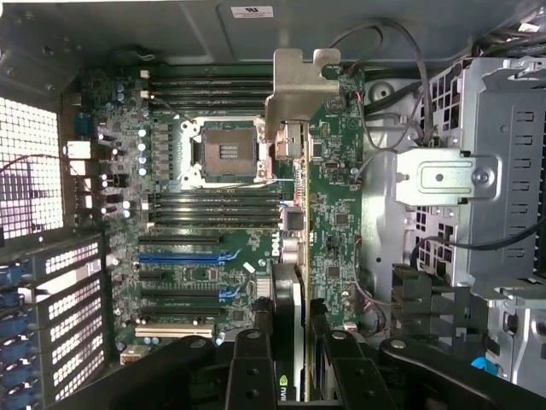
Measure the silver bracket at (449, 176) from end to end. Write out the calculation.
Real size ≈ 8.5 cm
Edges: (397, 176), (496, 176)
Apparent size = 496 - 397 = 99 px
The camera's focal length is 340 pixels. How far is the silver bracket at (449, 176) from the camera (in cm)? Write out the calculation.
Distance from the camera = focal length · real size / apparent size = 340 · 8.5 / 99 = 29.2 cm
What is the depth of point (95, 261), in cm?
35.7
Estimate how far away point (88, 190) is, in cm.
35.5
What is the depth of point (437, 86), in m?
0.324
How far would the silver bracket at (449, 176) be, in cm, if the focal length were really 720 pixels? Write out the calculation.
Distance from the camera = focal length · real size / apparent size = 720 · 8.5 / 99 = 61.8 cm
